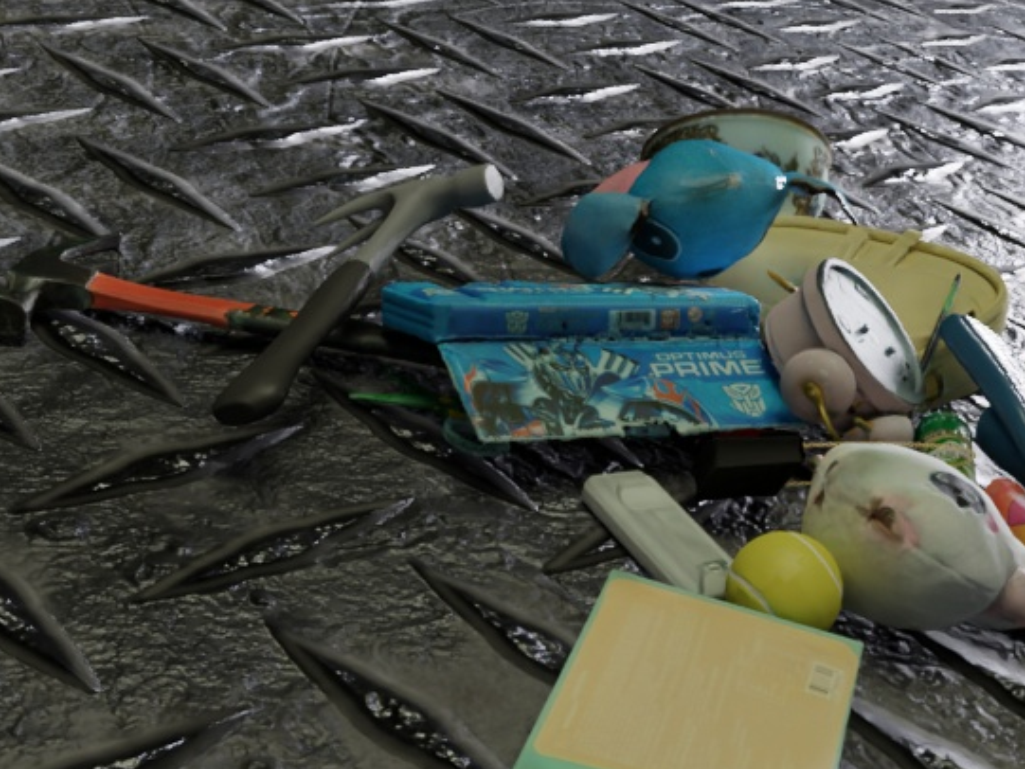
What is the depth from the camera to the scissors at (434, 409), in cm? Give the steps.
Opposite edges: (340, 395), (511, 443)
True span parallel to the image plane ~ 11.3 cm
Apparent span = sqrt((511 - 340)**2 + (443 - 395)**2) = 178 px
Focal length ~ 1740 px
Depth = focal length * true span / apparent span = 1740 * 11.3 / 178 = 110.5 cm
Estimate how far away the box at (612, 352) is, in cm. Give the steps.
Opposite edges: (382, 323), (759, 312)
True span parallel to the image plane ~ 24.6 cm
Apparent span = sqrt((759 - 382)**2 + (323 - 312)**2) = 377 px
Depth = focal length * true span / apparent span = 1740 * 24.6 / 377 = 113.5 cm
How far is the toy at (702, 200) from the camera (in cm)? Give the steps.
Opposite edges: (563, 252), (843, 198)
True span parallel to the image plane ~ 20.8 cm
Apparent span = sqrt((843 - 563)**2 + (252 - 198)**2) = 285 px
Depth = focal length * true span / apparent span = 1740 * 20.8 / 285 = 127.0 cm
